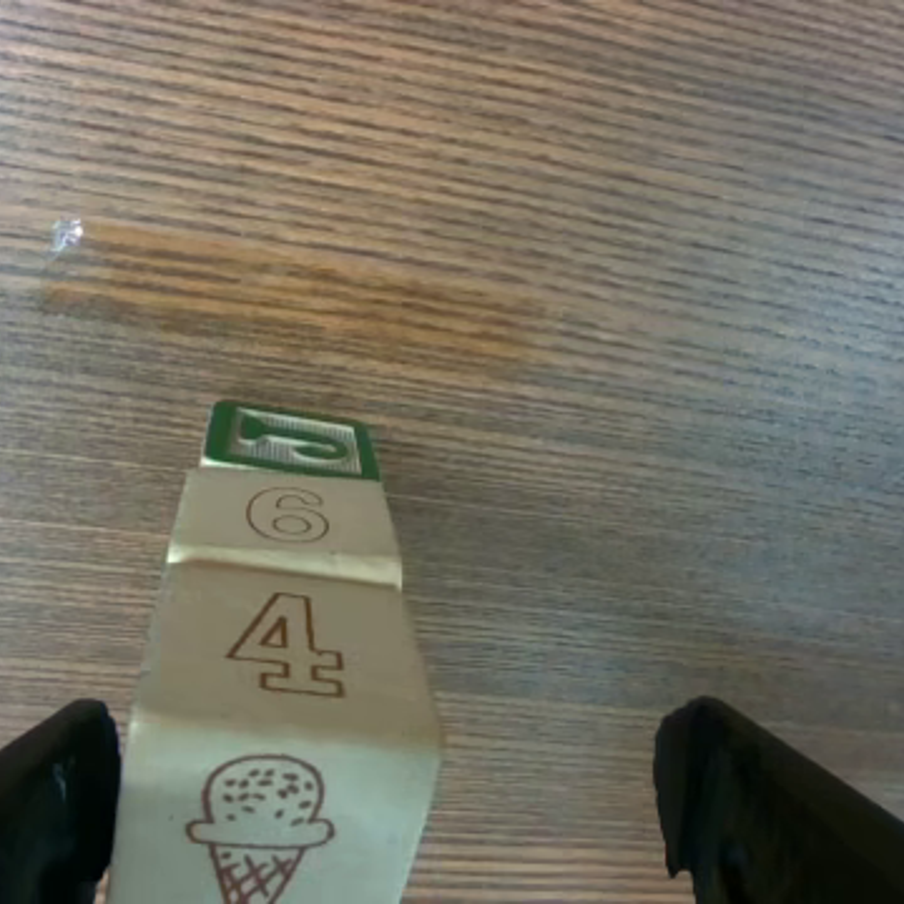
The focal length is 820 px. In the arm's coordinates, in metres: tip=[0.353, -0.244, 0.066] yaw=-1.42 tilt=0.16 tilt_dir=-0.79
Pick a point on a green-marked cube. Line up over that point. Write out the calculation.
Green-marked cube: at (264, 438)
Where the gripper would land: (397, 742)
Error right in the picture ≈ -0.016 m
Error up in the picture ≈ 0.017 m
Picture right, in the arm's axes = (cos(yaw), sin(yaw)) = (cos(-1.42), sin(-1.42)) = (0.150, -0.989)
Picture up, in the arm's axes = (-sin(yaw), cos(yaw)) = (0.989, 0.150)
Move = error right × picture right + error up × picture up = -0.016 × (0.150, -0.989) + 0.017 × (0.989, 0.150) = (0.014, 0.018) m
New position = tip + move = (0.353, -0.244) + (0.014, 0.018) = (0.367, -0.226) m
Distance to move = √(0.014² + 0.018²) = 0.023 m
Lined up before the move (within 0.02 m)? 0.023 ≥ 0.02, so no
